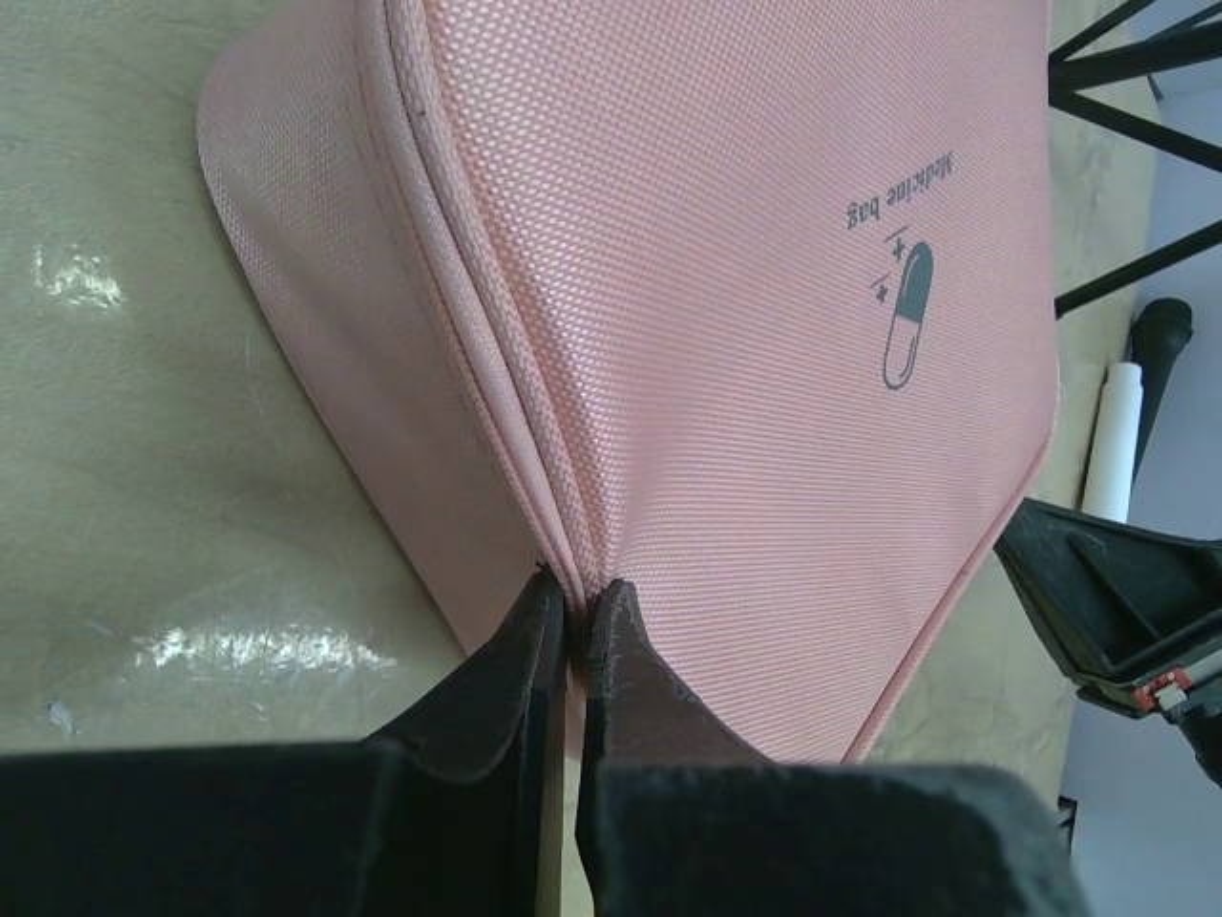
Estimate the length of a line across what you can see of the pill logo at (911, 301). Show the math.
True span ≈ 4.0 cm
Edge pixels: (892, 389), (924, 243)
Apparent span = √((924 − 892)² + (389 − 243)²) = 149 px
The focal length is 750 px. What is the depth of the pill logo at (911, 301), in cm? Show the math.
Depth = focal length × true span ÷ apparent span = 750 × 4.0 ÷ 149 = 20.1 cm
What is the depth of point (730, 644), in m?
0.171
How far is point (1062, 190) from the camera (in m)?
0.563
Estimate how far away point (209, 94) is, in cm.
15.6
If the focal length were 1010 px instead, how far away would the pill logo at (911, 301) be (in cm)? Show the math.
Depth = focal length × true span ÷ apparent span = 1010 × 4.0 ÷ 149 = 27.1 cm
